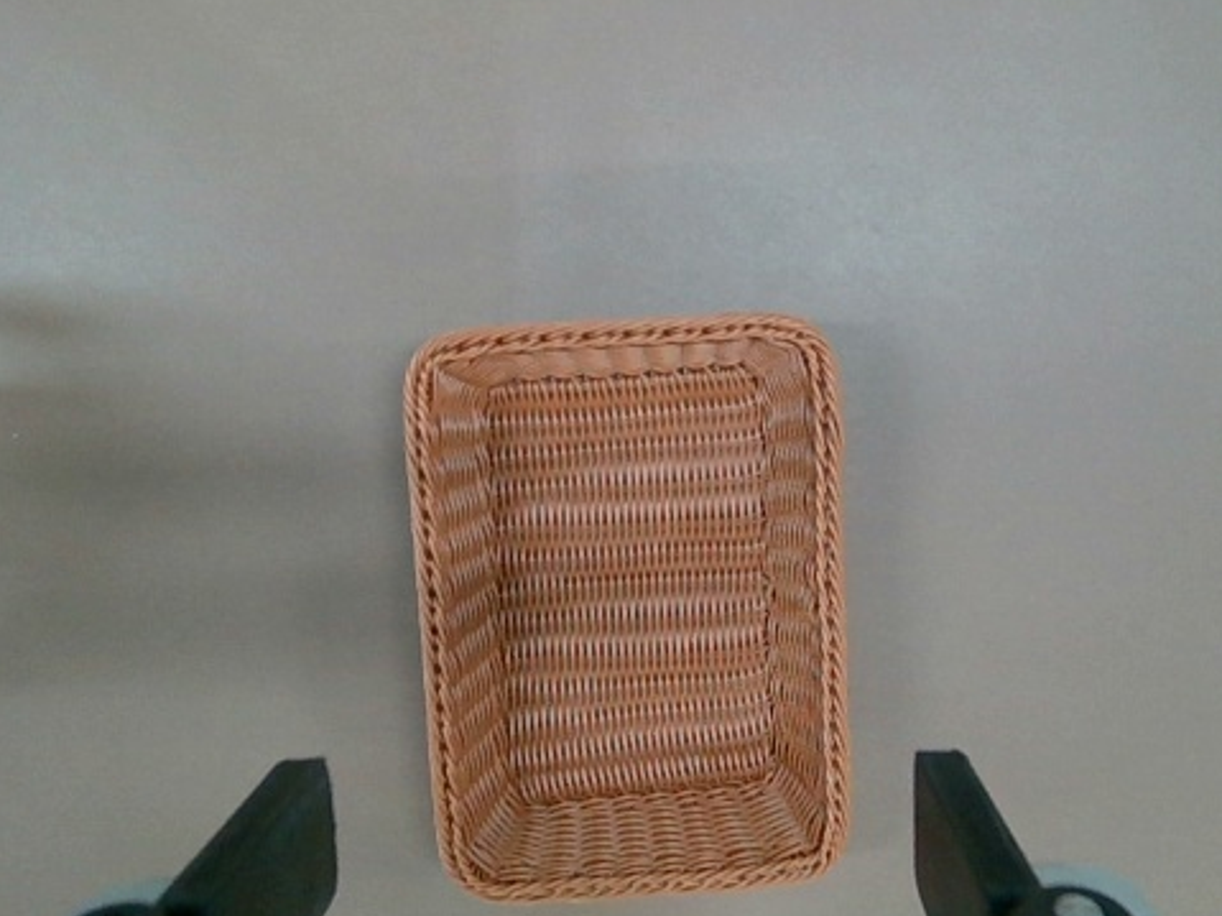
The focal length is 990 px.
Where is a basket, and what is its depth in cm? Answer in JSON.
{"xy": [628, 498], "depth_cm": 62.1}
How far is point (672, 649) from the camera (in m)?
0.631
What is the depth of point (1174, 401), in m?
0.624
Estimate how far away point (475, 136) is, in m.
0.601
